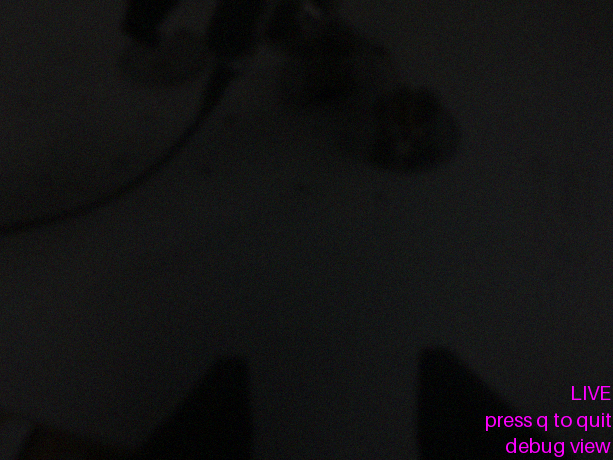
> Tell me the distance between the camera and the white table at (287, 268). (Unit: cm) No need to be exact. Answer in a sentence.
The camera depth at the white table at (287, 268) is 44 cm.
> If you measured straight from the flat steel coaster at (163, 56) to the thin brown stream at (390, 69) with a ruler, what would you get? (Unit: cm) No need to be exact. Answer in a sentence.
Measured in 3D, the distance from the flat steel coaster at (163, 56) to the thin brown stream at (390, 69) is 24 cm.
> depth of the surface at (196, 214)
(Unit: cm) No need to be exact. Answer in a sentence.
The surface at (196, 214) appears at a camera distance of 48 cm.
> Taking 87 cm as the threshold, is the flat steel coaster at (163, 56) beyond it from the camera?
No.
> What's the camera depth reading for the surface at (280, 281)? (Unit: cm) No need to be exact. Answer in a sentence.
Along the camera's viewing axis, the surface at (280, 281) is 43 cm out.
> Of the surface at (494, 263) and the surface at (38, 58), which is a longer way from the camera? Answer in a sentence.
Of the two, the surface at (494, 263) and the surface at (38, 58), the farther is the surface at (38, 58).
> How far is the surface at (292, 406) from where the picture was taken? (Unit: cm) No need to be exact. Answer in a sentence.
The distance between the camera and the surface at (292, 406) comes out to 37 cm.
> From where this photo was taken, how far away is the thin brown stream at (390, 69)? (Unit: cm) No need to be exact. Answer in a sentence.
The thin brown stream at (390, 69) appears at a camera distance of 59 cm.
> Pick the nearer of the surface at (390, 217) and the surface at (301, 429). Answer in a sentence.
Comparing how far the surface at (390, 217) and the surface at (301, 429) are from the camera, the nearer is the surface at (301, 429).
